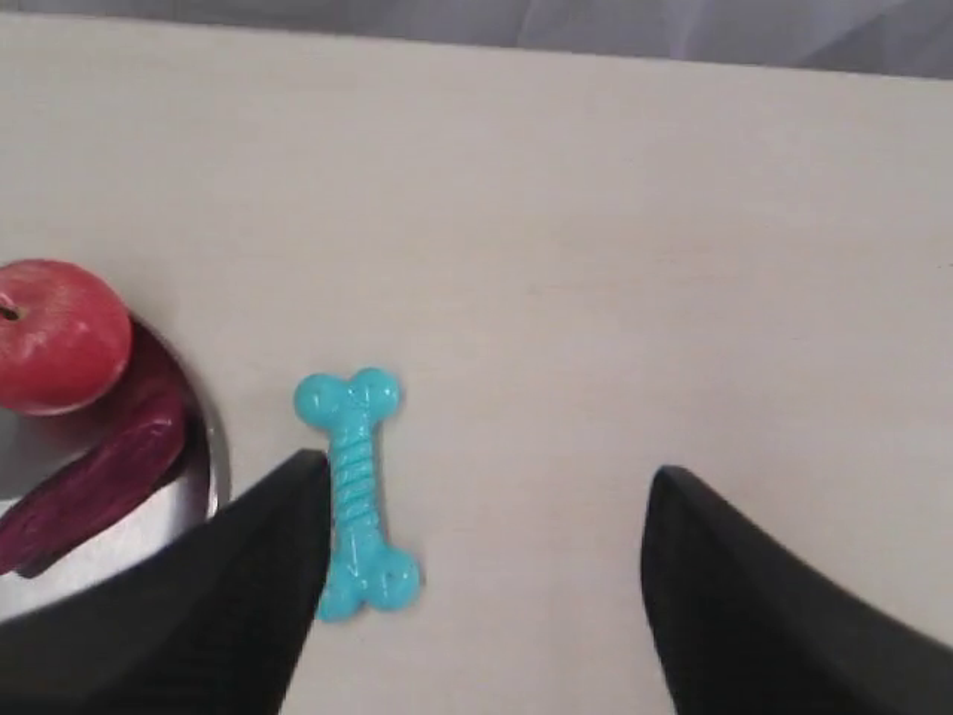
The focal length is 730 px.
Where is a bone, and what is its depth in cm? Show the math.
Position in the image: (355, 489)
Edges: (346, 379), (369, 606)
Apparent size = √((369 - 346)² + (606 - 379)²) = 228 px
Physical size ≈ 12.5 cm
Depth = focal length · physical size / apparent size = 730 · 12.5 / 228 = 40.0 cm
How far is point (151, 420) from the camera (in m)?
0.394
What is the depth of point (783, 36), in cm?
105.2
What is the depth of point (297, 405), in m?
0.425
